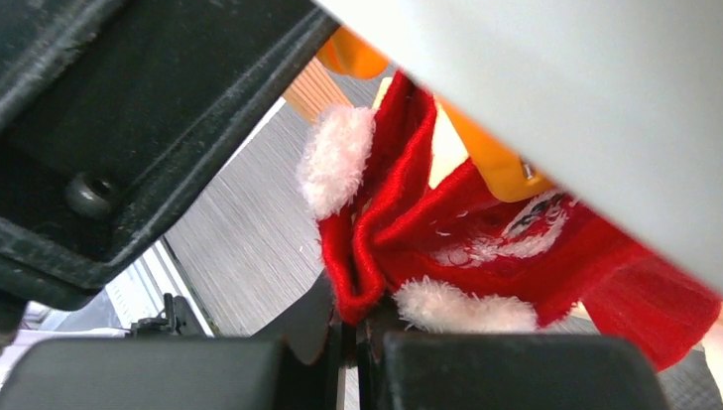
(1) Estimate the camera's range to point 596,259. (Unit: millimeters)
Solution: Its depth is about 90 mm.
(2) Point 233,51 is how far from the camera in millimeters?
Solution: Close to 63 mm.
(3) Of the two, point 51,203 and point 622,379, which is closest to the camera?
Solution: Point 622,379 is the nearer one.
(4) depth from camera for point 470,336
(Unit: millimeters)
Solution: Around 34 mm.
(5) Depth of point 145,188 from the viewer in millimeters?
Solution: 64 mm from the camera.
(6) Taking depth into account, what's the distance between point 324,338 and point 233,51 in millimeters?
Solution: ~50 mm
